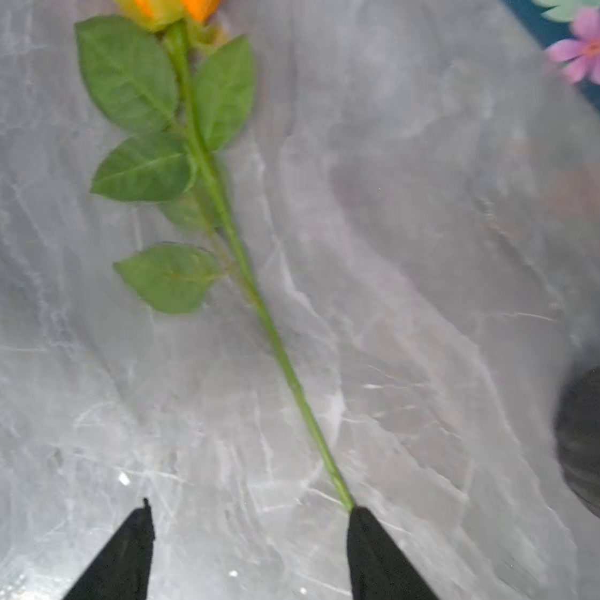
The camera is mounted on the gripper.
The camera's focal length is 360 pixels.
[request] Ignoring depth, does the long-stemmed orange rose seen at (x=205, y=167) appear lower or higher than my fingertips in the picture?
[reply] higher
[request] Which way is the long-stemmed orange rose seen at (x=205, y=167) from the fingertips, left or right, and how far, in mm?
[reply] 27 left
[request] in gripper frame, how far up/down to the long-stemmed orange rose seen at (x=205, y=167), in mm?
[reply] 72 up
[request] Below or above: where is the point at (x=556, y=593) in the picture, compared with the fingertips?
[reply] below
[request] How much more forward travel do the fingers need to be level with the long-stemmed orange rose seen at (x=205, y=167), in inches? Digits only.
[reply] 5.5
